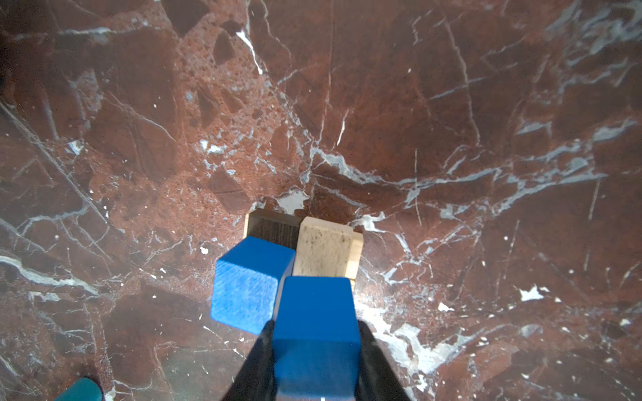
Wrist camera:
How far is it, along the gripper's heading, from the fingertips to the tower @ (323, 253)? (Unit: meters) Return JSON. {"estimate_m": 0.037}
